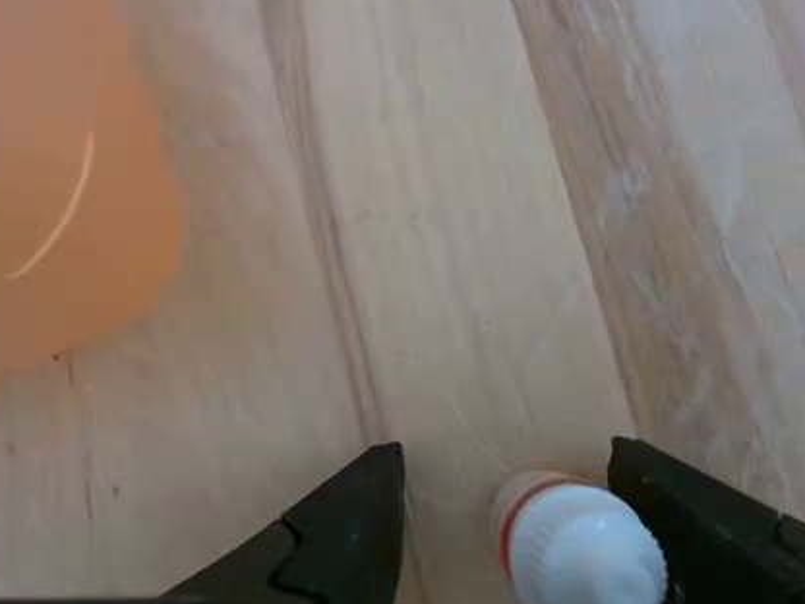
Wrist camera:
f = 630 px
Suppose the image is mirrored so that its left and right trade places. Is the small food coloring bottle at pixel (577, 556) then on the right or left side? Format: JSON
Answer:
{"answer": "left"}
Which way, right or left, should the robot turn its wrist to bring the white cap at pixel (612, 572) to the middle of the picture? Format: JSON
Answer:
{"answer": "right"}
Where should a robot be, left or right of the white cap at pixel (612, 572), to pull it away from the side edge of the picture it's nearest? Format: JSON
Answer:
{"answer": "left"}
